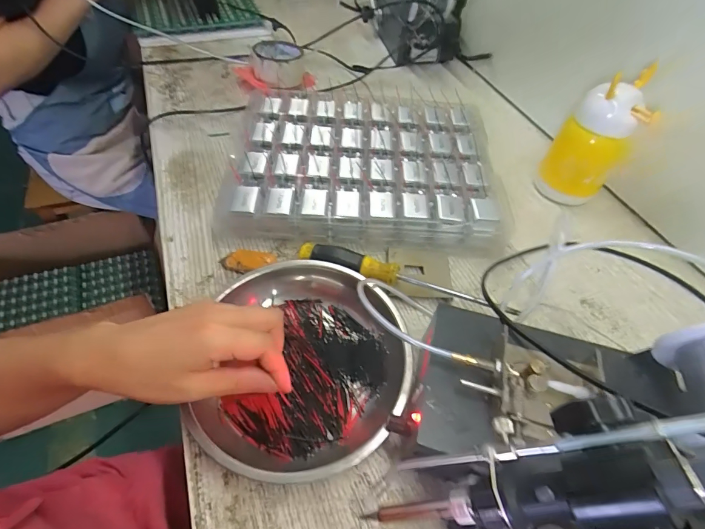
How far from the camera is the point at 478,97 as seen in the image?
61.8 centimetres

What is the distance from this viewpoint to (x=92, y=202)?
2.683 ft

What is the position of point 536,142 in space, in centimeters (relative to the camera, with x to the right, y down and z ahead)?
(27.6, -18.4, 55.9)

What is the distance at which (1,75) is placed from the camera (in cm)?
56.8

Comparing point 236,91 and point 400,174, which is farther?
point 236,91

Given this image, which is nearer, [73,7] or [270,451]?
[270,451]

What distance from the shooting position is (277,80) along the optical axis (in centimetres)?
59.0

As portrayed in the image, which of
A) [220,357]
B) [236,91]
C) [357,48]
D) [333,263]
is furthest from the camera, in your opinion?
[357,48]

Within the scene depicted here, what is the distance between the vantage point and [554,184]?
46.1cm

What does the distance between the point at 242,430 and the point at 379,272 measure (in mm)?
183

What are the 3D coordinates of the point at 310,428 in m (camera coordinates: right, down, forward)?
(-0.034, 0.131, 0.298)

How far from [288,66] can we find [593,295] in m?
0.533

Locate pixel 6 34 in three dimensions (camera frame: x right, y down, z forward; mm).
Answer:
(-507, -338, 546)

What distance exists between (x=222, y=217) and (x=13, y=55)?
0.480 m

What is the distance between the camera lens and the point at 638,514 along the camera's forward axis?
0.132m

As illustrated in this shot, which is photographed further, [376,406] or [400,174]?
[400,174]

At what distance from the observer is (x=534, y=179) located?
0.503 meters

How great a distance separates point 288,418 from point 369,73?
563 millimetres

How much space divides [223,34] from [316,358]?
678 millimetres

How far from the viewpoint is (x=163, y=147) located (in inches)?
20.16

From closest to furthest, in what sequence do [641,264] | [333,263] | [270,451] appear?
1. [270,451]
2. [333,263]
3. [641,264]

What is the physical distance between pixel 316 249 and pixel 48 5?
66.7 cm

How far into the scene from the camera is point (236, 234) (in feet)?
1.365
